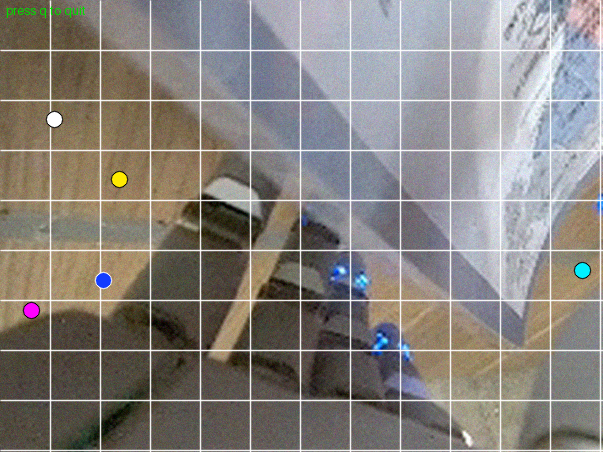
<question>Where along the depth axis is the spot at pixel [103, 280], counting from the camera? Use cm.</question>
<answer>~29.5 cm</answer>
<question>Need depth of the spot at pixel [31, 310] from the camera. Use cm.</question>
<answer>~30.5 cm</answer>
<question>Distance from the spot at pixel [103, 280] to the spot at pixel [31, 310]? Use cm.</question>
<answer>~3.8 cm</answer>
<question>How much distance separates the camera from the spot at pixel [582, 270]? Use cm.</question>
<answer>~41.4 cm</answer>
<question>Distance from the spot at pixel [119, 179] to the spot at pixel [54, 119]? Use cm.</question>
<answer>~3.5 cm</answer>
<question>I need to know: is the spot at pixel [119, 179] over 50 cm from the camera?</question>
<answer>no</answer>
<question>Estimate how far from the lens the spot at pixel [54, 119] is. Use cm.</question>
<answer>~20.9 cm</answer>
